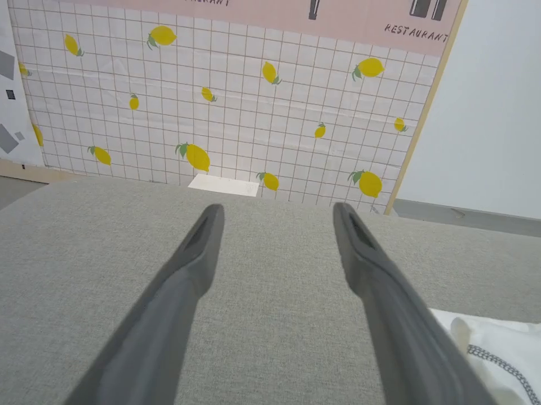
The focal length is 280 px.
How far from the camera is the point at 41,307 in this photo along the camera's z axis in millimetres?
231

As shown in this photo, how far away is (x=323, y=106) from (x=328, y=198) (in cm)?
32.0

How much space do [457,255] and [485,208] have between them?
1.060 metres

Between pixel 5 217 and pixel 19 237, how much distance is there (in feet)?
0.202

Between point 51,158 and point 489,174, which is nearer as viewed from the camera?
point 51,158

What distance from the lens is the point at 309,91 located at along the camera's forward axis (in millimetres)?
822

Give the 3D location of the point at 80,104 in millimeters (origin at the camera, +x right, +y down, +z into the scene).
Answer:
(-624, -324, 879)

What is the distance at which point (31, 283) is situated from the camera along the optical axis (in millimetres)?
252

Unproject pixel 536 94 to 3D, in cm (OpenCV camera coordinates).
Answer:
(94.5, -38.5, 94.4)

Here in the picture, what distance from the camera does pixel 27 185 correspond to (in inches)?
40.53

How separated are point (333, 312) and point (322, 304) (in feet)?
0.043

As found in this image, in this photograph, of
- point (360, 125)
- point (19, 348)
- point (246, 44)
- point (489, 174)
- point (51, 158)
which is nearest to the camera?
point (19, 348)

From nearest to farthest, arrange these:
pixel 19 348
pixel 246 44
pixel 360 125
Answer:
pixel 19 348 → pixel 246 44 → pixel 360 125

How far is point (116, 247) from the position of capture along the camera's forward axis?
0.307 m

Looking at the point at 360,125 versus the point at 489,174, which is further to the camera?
the point at 489,174

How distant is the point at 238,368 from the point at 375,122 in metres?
0.822

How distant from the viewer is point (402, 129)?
0.858 m

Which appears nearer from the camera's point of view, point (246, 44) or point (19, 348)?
point (19, 348)

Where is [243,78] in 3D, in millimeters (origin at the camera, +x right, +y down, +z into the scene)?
(-82, -372, 814)

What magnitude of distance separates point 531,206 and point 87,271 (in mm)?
1583

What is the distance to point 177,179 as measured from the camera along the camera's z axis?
3.251ft

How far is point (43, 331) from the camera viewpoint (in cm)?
21.4

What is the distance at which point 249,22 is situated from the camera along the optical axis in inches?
29.15
